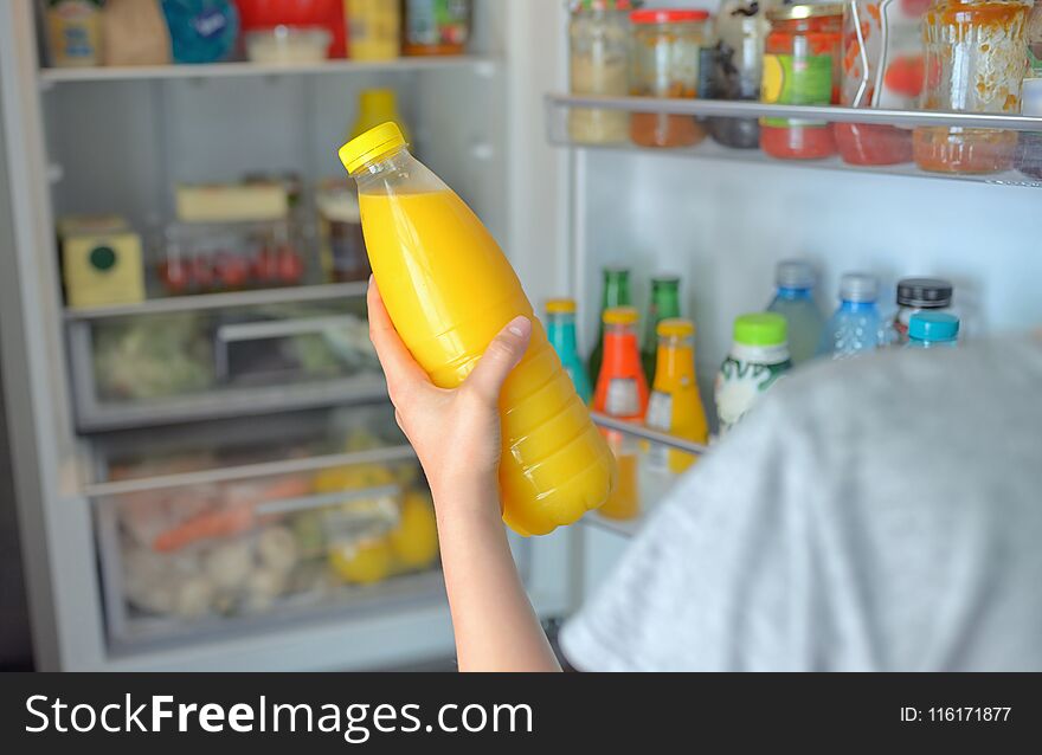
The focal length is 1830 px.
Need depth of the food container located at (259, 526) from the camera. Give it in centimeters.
194.3
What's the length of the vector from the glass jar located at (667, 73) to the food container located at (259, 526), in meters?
0.703
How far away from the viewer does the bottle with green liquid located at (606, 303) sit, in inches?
66.7
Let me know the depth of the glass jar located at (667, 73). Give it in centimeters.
153.7
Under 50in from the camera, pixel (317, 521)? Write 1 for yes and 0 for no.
0
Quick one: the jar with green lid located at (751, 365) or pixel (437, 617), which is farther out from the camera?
pixel (437, 617)
